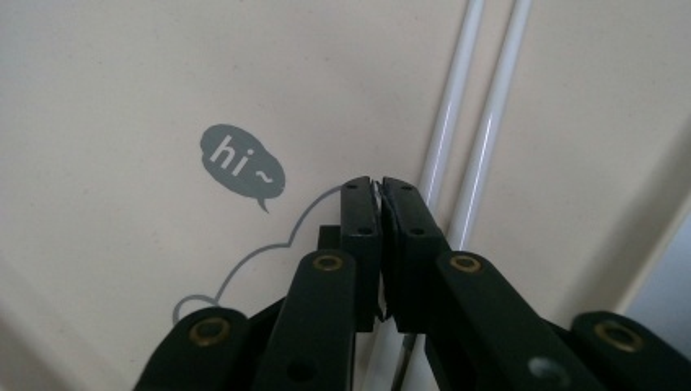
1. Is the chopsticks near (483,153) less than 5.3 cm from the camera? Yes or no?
no
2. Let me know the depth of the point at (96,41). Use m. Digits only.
0.12
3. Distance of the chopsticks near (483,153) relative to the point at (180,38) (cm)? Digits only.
11
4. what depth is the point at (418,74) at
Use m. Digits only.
0.12
